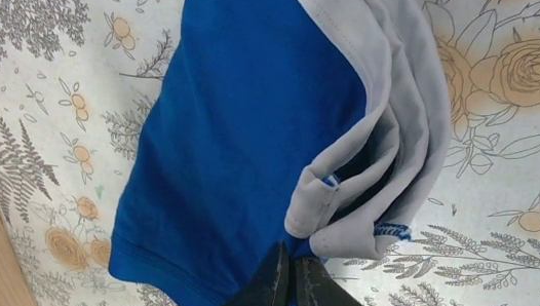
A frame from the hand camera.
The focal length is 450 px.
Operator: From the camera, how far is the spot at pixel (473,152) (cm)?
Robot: 18.8 cm
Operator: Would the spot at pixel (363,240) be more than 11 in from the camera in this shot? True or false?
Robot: False
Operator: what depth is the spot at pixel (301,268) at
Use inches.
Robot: 4.4 in
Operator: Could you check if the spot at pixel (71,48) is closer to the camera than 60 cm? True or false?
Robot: True
